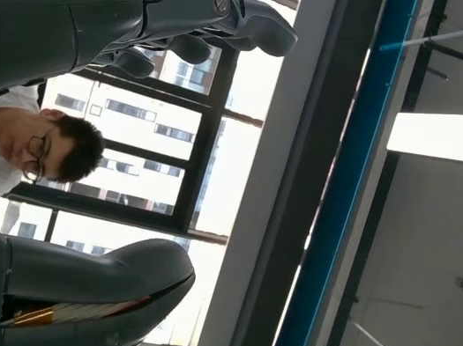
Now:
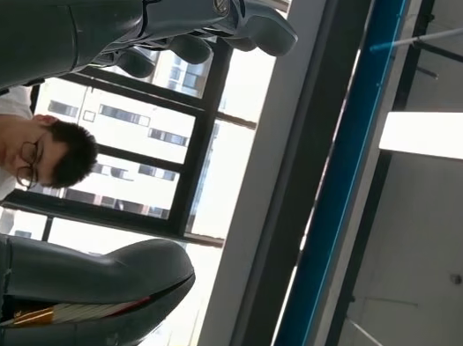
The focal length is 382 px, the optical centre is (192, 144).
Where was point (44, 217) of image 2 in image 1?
[49, 210]
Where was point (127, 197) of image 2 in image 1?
[132, 192]
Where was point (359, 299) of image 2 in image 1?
[362, 300]
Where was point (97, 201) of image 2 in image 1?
[102, 195]
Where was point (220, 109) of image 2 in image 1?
[226, 106]
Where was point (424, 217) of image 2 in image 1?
[431, 220]
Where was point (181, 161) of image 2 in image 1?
[186, 157]
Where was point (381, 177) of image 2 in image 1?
[388, 178]
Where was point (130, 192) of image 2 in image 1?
[134, 187]
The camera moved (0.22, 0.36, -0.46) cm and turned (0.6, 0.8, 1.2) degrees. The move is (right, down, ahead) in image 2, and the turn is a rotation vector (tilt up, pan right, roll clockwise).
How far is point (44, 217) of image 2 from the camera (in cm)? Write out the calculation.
In image 1: (49, 210)
Lens distortion: small
Corrected for the turn = (49, 210) rotated by (-0.6, -0.8, -1.2) degrees = (44, 218)
Disparity in y = 218 - 217 = 1 px, too small to triangulate
Depth ~ 224.8 cm
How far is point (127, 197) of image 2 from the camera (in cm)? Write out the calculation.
In image 1: (132, 192)
Lens distortion: small
Corrected for the turn = (132, 192) rotated by (-0.6, -0.8, -1.2) degrees = (128, 197)
Disparity in x = 128 - 127 = 1 px, too small to triangulate
Depth ~ 232.5 cm
